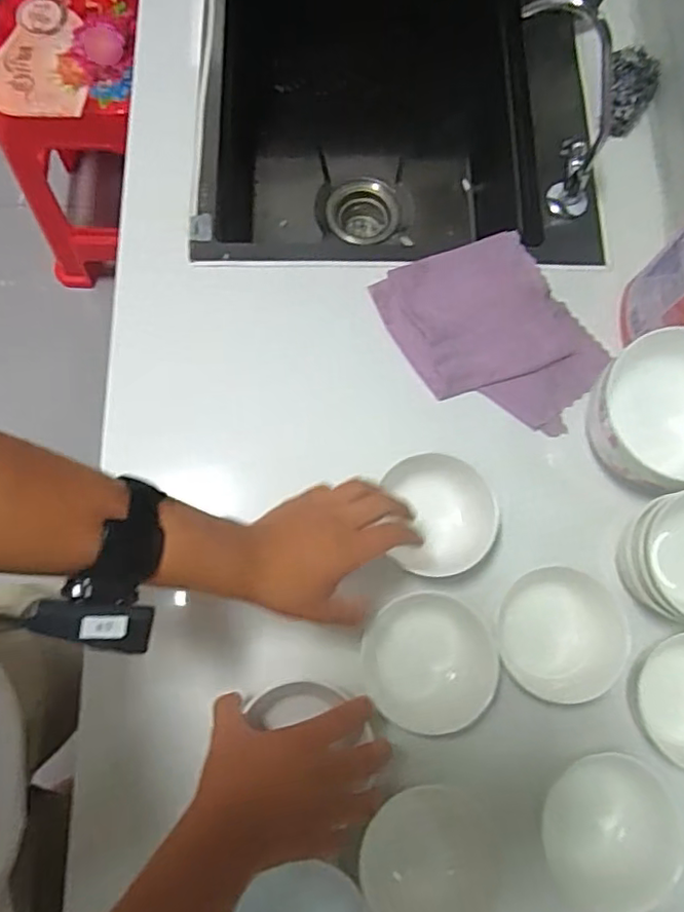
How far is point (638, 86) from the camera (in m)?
0.668
